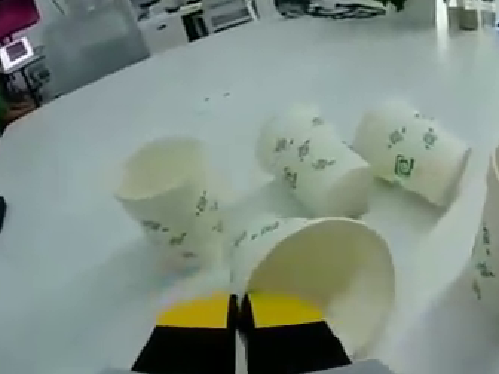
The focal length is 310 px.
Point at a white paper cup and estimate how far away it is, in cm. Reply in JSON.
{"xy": [173, 193], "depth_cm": 18.6}
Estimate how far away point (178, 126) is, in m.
0.457
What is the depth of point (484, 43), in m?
0.486
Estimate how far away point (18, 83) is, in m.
3.167
